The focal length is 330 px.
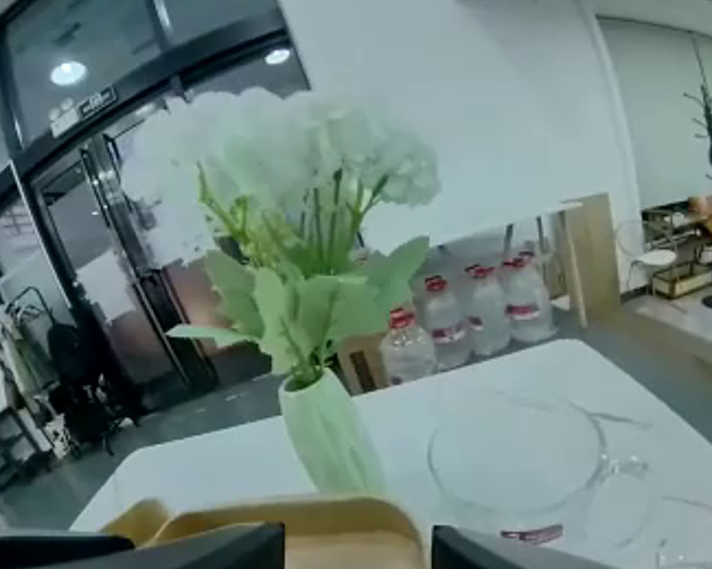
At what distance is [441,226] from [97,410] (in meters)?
3.309

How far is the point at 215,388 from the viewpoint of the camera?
2.756 meters

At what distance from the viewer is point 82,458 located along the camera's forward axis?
2.220 meters

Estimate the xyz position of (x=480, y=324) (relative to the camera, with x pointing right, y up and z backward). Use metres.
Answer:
(0.747, -0.223, -1.914)

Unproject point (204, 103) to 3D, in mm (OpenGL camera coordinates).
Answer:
(-59, 75, -125)

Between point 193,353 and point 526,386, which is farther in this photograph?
point 193,353

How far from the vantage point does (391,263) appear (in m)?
0.181

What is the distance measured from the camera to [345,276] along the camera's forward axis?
14.6 centimetres

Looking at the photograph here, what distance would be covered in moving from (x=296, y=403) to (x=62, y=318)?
3.460 meters

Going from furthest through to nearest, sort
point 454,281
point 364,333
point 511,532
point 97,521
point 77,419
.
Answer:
point 77,419, point 454,281, point 97,521, point 364,333, point 511,532

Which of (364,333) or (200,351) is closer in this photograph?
(364,333)

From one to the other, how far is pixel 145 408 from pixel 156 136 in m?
3.468

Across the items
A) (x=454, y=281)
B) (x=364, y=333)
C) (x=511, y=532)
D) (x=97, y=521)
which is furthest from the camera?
(x=454, y=281)

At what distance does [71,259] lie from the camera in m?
2.522

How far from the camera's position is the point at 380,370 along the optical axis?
5.603 ft

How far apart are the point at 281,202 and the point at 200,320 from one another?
287.2 cm

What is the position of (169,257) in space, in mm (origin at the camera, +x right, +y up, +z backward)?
(-1532, 277, -2601)

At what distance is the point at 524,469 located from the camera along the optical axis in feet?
0.405

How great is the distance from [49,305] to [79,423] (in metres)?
1.133

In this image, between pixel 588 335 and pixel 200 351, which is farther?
pixel 200 351

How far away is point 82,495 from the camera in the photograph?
1.650 meters

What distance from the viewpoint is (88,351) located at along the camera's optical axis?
2321 mm

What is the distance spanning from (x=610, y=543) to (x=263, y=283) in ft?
0.805
